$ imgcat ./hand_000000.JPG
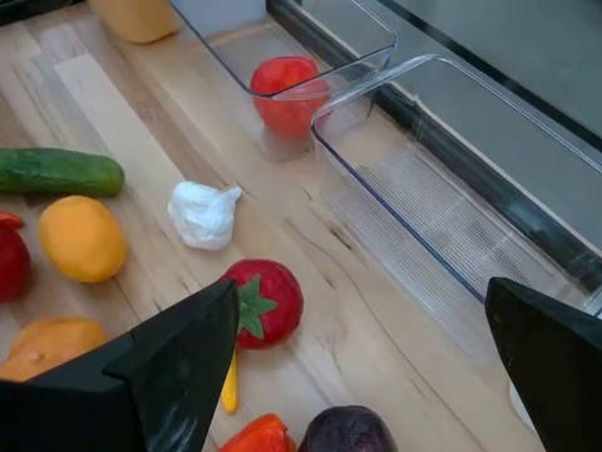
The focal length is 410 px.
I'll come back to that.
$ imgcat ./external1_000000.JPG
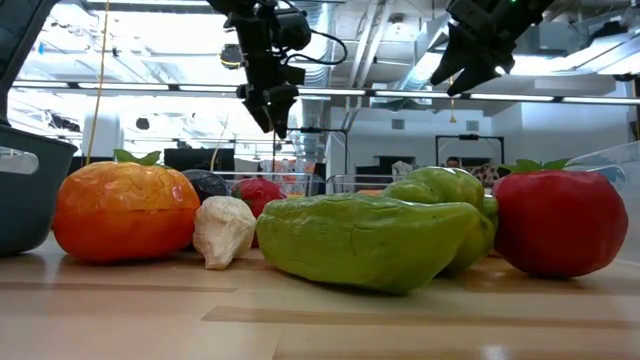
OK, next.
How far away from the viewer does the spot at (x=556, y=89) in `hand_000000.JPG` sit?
1.748 m

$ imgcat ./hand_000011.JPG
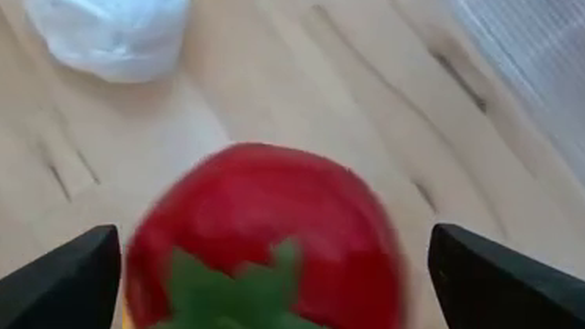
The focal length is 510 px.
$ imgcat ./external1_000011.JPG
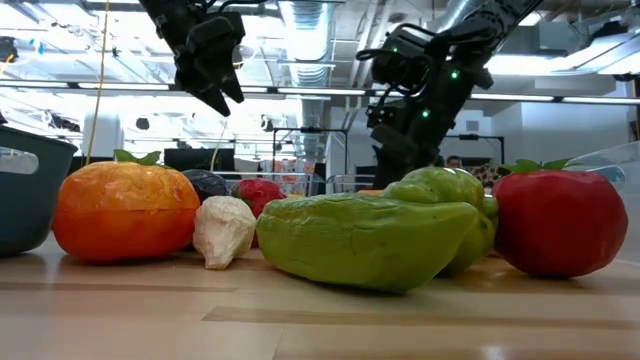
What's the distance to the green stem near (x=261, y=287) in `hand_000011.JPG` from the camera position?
0.096 m

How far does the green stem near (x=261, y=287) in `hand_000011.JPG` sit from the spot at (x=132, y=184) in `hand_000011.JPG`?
0.082 m

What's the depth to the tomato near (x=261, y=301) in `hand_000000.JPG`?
0.277 m

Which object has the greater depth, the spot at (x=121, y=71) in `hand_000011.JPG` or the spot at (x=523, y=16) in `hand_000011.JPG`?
The spot at (x=523, y=16) in `hand_000011.JPG`

